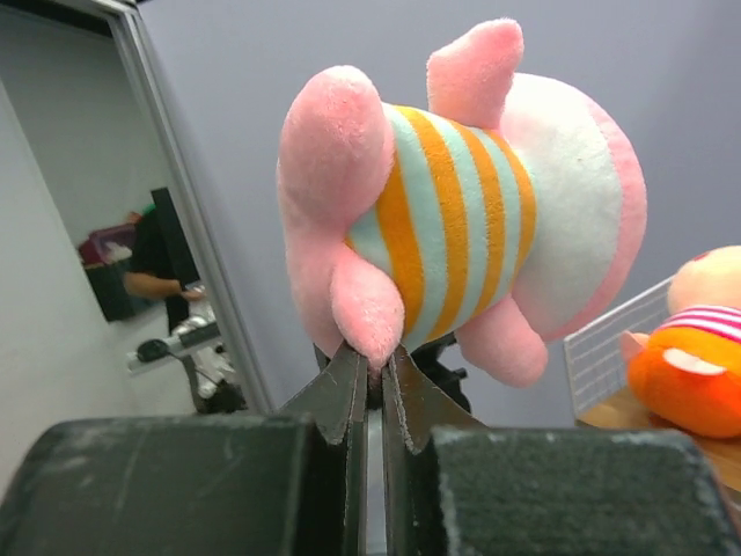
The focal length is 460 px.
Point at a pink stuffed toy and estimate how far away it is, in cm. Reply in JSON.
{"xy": [482, 217], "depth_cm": 13.5}
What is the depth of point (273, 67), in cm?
61.7
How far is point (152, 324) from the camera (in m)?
2.43
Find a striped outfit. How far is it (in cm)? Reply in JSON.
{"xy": [448, 228], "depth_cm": 13.1}
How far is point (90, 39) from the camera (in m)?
3.00
